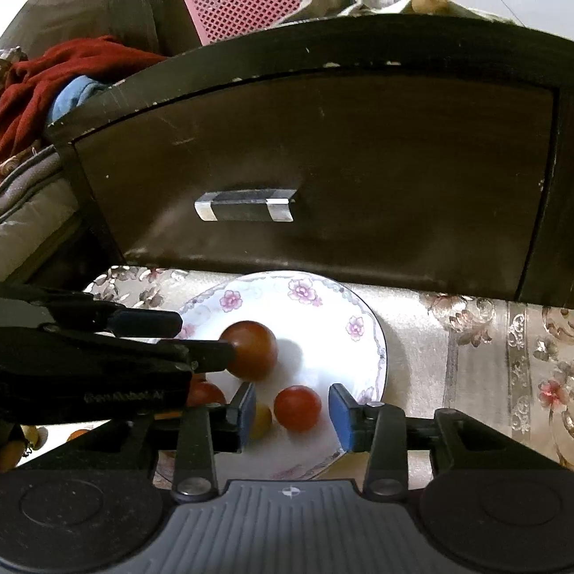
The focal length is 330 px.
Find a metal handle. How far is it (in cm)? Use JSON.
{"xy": [245, 205], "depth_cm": 24.4}
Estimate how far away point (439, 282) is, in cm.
24.2
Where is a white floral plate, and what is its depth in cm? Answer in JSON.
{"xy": [292, 292], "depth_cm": 26.3}
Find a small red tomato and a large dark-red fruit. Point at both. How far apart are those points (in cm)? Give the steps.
Small red tomato: at (297, 407), depth ≈ 18.1 cm
Large dark-red fruit: at (254, 349), depth ≈ 20.8 cm
Difference in the image plane ≈ 4.1 cm
Depth difference = 20.8 - 18.1 = 2.7 cm
Total distance = √(difference in the image plane² + depth difference²) = √(4.1² + 2.7²) = 4.9 cm
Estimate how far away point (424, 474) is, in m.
0.156
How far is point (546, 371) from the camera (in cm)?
18.0
